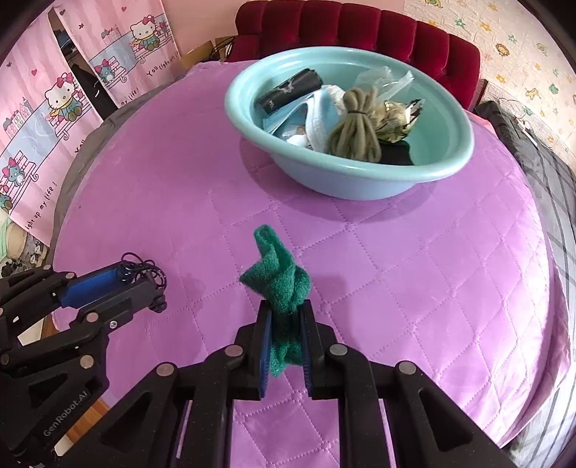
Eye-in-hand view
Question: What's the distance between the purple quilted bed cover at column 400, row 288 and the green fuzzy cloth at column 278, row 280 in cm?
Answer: About 14.1 centimeters.

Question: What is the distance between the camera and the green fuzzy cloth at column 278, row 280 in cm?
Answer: About 10.8 centimeters.

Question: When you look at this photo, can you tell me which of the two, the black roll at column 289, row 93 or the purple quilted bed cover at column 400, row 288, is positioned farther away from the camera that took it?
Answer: The black roll.

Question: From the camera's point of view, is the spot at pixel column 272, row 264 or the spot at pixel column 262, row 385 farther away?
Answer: The spot at pixel column 272, row 264.

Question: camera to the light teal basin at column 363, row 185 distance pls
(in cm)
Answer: About 18.3 centimeters.

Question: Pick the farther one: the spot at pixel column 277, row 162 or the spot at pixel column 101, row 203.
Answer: The spot at pixel column 101, row 203.

